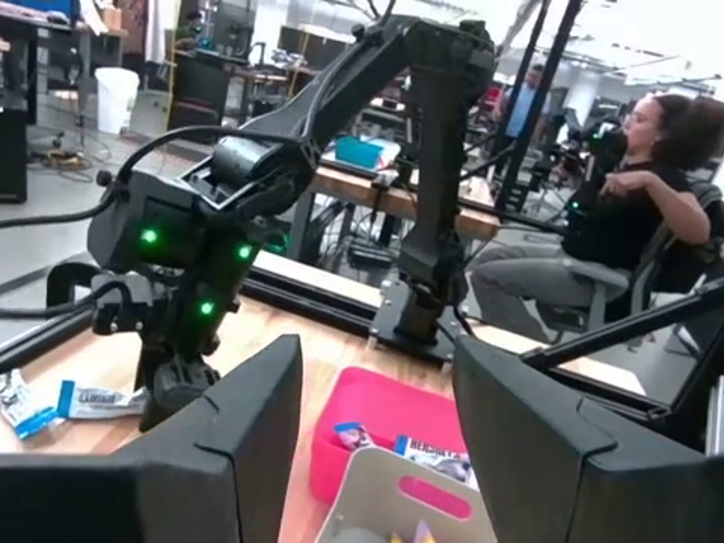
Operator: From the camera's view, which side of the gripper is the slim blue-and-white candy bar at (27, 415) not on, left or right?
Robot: right
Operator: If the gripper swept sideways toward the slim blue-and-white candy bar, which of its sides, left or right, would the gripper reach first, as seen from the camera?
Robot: right
